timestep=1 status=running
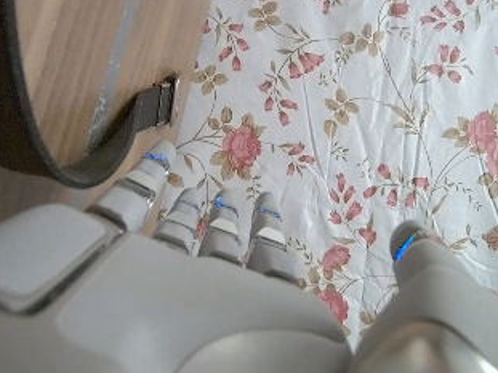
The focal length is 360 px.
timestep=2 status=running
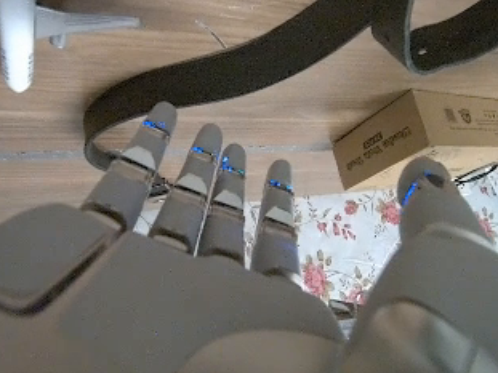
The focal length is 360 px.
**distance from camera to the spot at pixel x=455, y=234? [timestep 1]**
0.527m

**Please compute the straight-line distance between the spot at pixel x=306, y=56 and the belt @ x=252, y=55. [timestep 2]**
0.041m

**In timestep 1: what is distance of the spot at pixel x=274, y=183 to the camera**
0.515m

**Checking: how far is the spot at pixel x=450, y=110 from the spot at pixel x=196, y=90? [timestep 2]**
0.309m

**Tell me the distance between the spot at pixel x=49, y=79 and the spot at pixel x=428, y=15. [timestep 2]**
0.290m

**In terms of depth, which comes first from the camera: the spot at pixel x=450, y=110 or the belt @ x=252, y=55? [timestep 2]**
the belt @ x=252, y=55

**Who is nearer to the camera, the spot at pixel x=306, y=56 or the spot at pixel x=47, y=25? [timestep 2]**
the spot at pixel x=47, y=25

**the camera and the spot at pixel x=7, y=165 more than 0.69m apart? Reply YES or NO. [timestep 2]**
NO

